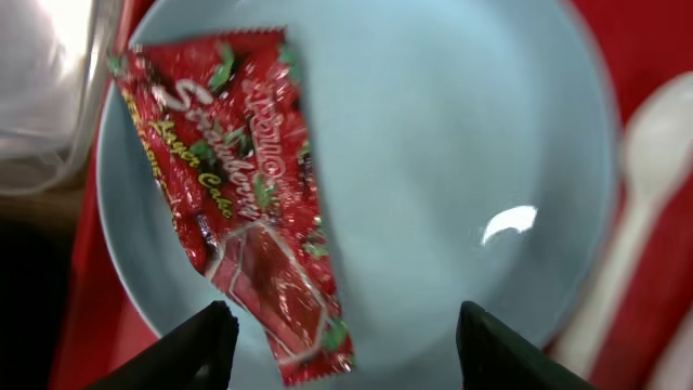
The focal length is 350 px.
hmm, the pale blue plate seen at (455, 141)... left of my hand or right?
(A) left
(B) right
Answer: (B) right
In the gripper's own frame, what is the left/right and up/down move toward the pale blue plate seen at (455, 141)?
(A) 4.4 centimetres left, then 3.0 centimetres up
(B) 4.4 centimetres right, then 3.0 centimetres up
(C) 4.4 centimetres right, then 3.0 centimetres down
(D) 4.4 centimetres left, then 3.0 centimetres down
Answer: (B) 4.4 centimetres right, then 3.0 centimetres up
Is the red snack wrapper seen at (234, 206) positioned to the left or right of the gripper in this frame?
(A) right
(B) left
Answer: (B) left
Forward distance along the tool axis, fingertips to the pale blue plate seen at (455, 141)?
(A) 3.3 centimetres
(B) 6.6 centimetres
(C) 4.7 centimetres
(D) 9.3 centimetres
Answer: (B) 6.6 centimetres
